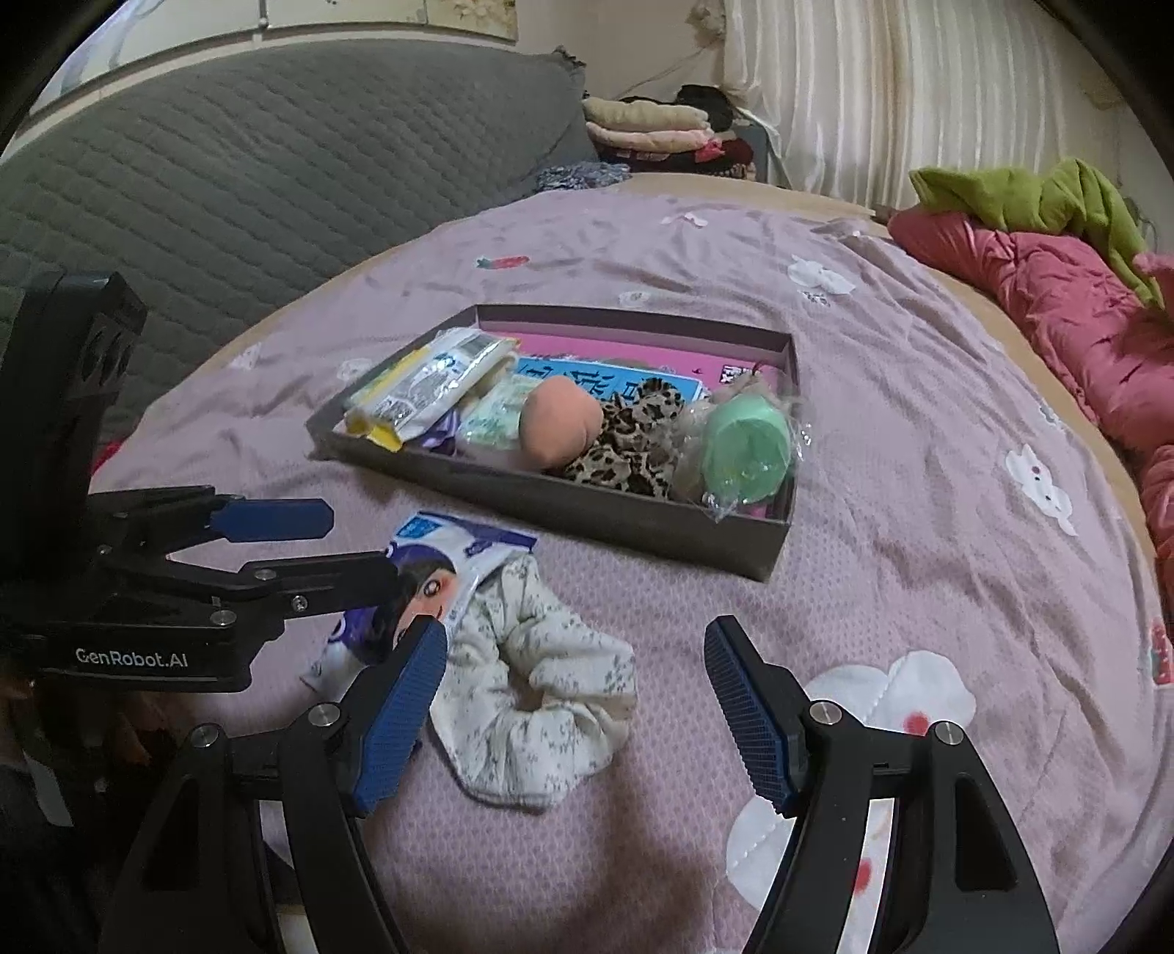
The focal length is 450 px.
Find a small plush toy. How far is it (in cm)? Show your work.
Position in the image: (560, 422)
Edges: (524, 454), (587, 391)
Apparent size = sqrt((587 - 524)^2 + (454 - 391)^2) = 89 px
Physical size ≈ 4.2 cm
Distance = focal length * physical size / apparent size = 450 * 4.2 / 89 = 21.2 cm
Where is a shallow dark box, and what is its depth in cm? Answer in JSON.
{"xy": [743, 544], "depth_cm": 18.5}
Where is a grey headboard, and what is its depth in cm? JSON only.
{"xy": [340, 180], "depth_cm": 60.8}
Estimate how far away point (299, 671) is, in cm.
17.7
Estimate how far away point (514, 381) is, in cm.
28.1
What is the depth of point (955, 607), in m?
0.172
